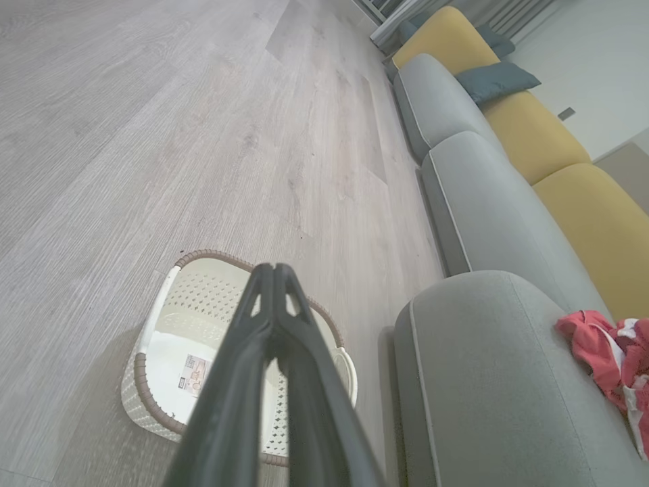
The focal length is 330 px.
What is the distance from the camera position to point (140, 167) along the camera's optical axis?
0.636 metres

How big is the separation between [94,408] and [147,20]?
107.0 centimetres

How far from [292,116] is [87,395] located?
43.93 inches

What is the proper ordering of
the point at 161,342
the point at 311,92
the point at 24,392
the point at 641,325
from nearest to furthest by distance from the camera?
the point at 24,392, the point at 161,342, the point at 641,325, the point at 311,92

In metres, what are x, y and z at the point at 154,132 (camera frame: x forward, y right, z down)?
(0.709, -0.391, -0.257)

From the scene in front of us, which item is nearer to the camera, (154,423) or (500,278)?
(154,423)

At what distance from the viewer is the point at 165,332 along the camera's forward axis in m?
0.496

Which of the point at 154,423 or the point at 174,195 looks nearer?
the point at 154,423

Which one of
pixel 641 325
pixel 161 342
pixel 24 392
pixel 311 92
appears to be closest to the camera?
pixel 24 392

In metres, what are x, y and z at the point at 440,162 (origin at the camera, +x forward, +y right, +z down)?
(1.806, 0.600, -0.427)

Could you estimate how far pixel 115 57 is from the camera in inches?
29.25

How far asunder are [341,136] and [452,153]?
2.123ft

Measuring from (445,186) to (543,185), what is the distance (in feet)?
2.582

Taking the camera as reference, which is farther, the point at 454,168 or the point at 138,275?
the point at 454,168

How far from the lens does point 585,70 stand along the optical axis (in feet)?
9.085

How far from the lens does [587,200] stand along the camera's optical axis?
5.948ft

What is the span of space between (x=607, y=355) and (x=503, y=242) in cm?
71.9

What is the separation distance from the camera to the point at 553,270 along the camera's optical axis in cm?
112.6

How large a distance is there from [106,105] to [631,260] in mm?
2006

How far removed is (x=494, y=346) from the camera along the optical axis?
650 mm

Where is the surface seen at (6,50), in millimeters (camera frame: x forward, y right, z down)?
(540, -622, -381)

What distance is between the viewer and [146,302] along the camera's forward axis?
508mm

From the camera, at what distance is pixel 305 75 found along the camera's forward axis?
159.3 cm
